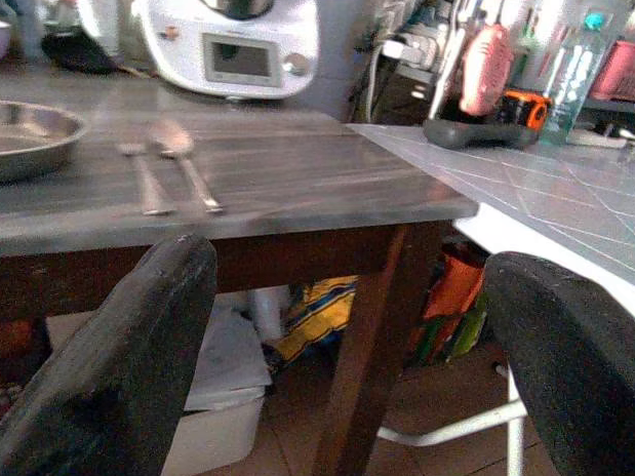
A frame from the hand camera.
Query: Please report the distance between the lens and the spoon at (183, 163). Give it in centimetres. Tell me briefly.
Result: From the viewpoint of this photo, the spoon at (183, 163) is 38.5cm away.
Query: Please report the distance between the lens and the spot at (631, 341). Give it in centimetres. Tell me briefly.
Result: From the viewpoint of this photo, the spot at (631, 341) is 6.3cm away.
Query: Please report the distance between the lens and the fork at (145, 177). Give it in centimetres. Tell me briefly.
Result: From the viewpoint of this photo, the fork at (145, 177) is 34.8cm away.
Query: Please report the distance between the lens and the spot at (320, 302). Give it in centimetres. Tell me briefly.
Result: From the viewpoint of this photo, the spot at (320, 302) is 87.8cm away.
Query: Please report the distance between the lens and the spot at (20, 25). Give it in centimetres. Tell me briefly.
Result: From the viewpoint of this photo, the spot at (20, 25) is 67.8cm away.
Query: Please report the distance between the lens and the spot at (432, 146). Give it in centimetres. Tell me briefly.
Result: From the viewpoint of this photo, the spot at (432, 146) is 61.8cm away.
